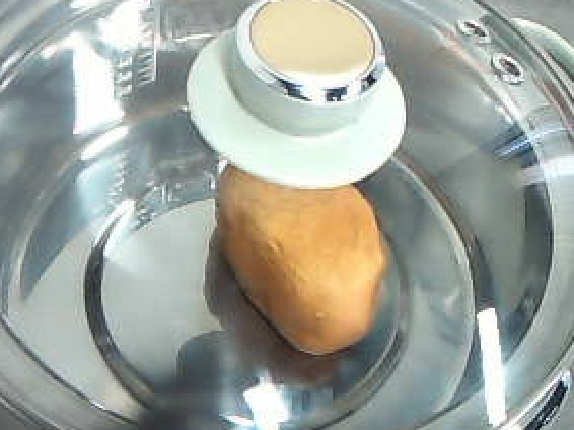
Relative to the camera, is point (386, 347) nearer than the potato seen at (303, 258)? No.
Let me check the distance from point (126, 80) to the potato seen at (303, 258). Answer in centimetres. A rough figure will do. 12 centimetres.
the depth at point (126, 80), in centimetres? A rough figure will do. 40 centimetres.
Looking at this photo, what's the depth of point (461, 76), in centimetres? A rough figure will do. 38 centimetres.
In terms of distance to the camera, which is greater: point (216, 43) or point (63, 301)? Point (63, 301).
